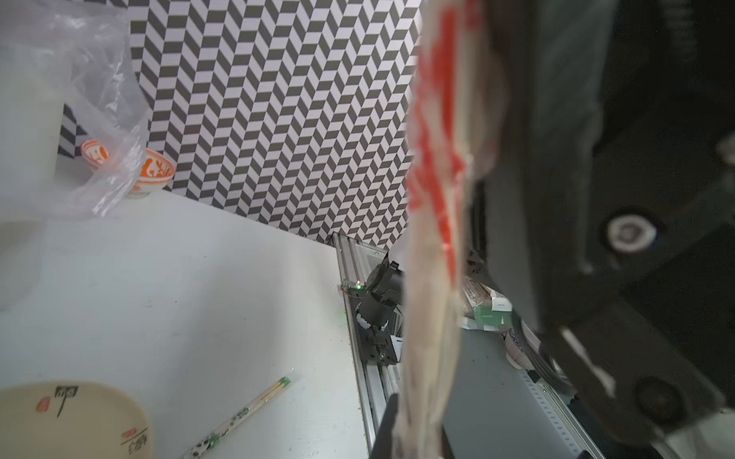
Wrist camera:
Question: The spot at (324, 235): less than 400 mm from camera?
Answer: no

Question: The spot at (293, 337): less than 200 mm from camera?
Answer: no

Question: The spot at (129, 282): less than 300 mm from camera?
Answer: no

Question: The spot at (436, 424): less than 40 mm from camera?
Answer: no

